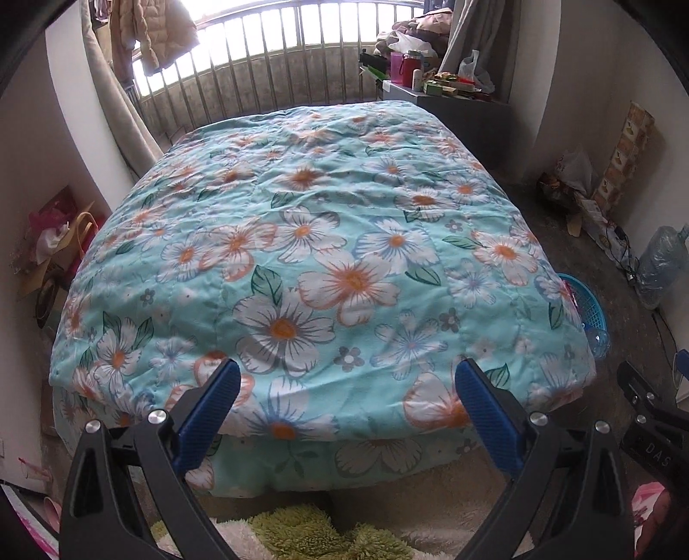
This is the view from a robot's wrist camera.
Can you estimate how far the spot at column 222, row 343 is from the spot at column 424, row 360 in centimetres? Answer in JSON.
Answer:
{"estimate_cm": 14}
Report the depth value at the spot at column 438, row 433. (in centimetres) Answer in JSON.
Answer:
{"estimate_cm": 15}
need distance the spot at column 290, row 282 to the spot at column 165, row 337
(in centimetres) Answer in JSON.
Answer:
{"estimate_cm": 12}
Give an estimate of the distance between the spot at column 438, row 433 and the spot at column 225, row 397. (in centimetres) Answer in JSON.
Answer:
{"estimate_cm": 13}
